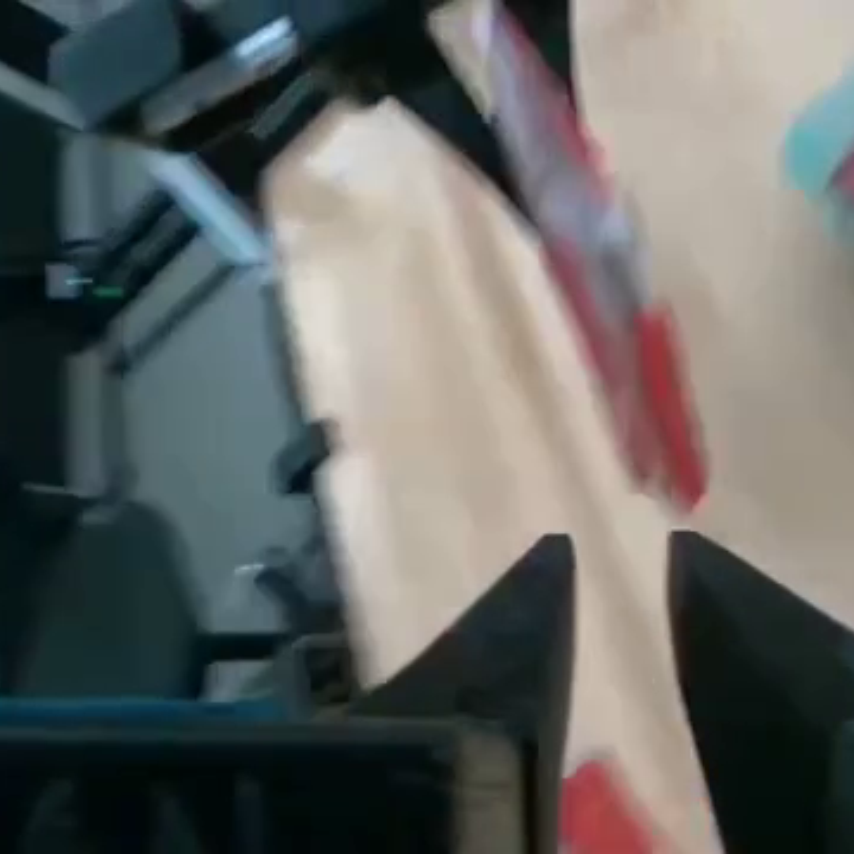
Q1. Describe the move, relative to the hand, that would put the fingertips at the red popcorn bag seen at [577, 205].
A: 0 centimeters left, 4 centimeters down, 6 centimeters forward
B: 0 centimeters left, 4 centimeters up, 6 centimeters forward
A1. B

